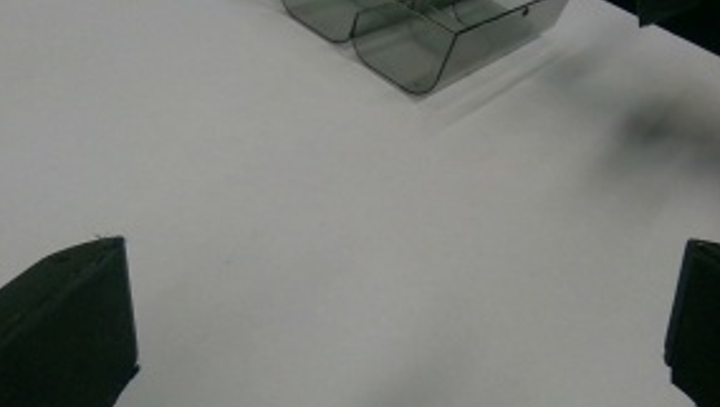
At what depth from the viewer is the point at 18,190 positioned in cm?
20.1

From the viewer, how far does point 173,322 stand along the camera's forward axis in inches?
7.16

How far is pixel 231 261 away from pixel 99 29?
163mm

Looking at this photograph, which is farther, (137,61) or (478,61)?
(478,61)

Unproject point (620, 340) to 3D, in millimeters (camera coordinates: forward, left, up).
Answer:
(231, -110, -58)

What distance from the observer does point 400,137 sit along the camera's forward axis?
28.9 centimetres

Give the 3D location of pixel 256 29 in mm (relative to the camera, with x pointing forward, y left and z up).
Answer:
(326, 61, 103)

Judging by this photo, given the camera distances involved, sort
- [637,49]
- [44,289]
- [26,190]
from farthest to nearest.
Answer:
1. [637,49]
2. [26,190]
3. [44,289]

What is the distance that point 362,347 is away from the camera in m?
0.195

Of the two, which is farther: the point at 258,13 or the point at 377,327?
the point at 258,13

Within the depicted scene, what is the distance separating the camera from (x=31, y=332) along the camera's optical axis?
0.206 ft

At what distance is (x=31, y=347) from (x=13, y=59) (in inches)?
9.38

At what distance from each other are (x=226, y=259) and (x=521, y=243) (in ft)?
0.447

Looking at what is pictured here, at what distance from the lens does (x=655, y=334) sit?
23.9cm

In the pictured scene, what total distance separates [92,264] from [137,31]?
0.251 m

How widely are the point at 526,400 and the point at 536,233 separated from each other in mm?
92

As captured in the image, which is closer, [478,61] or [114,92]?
[114,92]

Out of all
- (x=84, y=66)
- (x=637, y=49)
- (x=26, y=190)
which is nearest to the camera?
(x=26, y=190)

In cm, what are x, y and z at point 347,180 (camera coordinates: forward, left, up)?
(25.5, 0.6, 1.0)

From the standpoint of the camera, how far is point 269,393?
0.572ft

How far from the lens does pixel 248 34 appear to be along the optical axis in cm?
32.1

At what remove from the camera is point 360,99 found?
0.304 meters

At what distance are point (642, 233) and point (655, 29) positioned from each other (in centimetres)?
31.5
